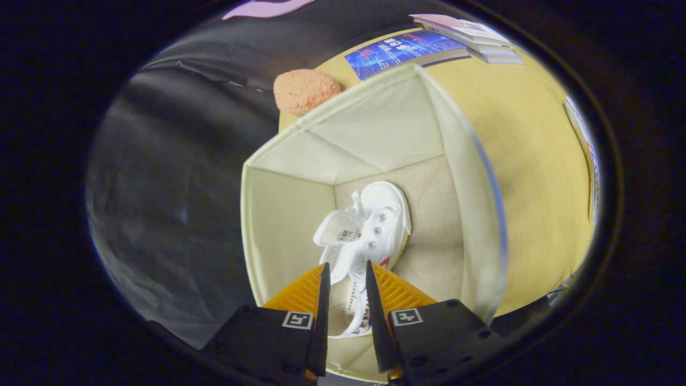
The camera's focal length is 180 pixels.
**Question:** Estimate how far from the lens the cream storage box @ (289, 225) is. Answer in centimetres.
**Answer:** 23.3 cm

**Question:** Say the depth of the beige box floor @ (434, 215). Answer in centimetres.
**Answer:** 22.3 cm

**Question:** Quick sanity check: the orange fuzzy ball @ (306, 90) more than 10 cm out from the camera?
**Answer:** Yes

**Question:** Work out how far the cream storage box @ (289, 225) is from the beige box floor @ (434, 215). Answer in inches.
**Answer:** 7.9 in

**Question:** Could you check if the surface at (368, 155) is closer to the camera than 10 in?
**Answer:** Yes

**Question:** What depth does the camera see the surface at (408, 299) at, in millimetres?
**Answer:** 84 mm

